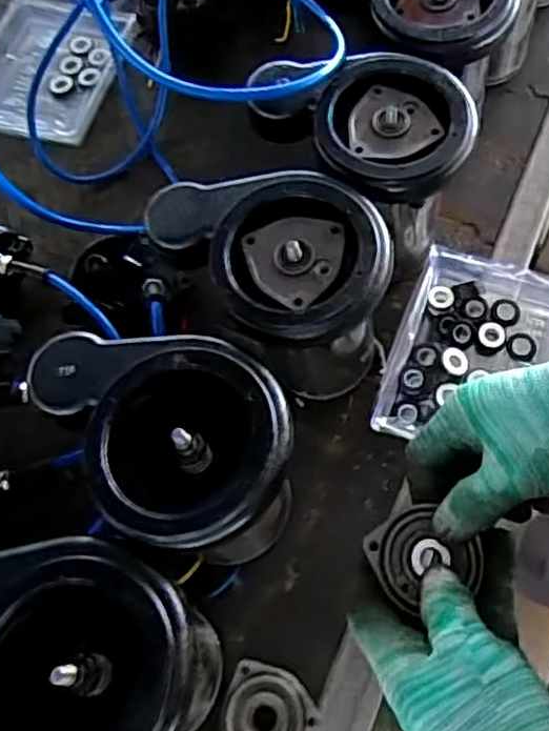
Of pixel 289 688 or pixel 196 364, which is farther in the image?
pixel 289 688

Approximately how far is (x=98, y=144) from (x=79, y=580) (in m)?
0.476

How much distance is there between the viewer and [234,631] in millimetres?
552

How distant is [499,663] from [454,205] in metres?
0.424

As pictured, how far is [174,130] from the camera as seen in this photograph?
69.8 centimetres

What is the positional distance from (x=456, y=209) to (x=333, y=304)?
0.908 ft

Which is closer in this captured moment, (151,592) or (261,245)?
(151,592)

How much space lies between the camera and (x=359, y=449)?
58.4 cm

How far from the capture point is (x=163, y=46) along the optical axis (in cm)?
72.9

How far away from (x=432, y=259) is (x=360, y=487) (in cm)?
20.1

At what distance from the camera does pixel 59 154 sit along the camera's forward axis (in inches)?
28.07

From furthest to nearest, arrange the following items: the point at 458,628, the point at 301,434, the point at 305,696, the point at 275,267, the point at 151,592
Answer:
the point at 301,434 → the point at 305,696 → the point at 275,267 → the point at 151,592 → the point at 458,628

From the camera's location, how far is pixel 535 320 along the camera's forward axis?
23.74 inches

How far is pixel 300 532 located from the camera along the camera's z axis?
0.575 metres

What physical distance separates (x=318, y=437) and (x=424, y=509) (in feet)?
0.572

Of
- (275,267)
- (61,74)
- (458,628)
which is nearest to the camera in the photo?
(458,628)

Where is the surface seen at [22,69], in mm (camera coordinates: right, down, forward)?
(-278, -327, 766)

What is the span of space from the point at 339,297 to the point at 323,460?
191mm

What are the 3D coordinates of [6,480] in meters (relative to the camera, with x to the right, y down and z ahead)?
(-0.213, 0.089, 0.604)

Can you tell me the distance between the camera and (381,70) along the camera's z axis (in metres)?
0.488

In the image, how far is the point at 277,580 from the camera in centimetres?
56.5

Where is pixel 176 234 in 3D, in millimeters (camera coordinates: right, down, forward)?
(-65, -88, 467)
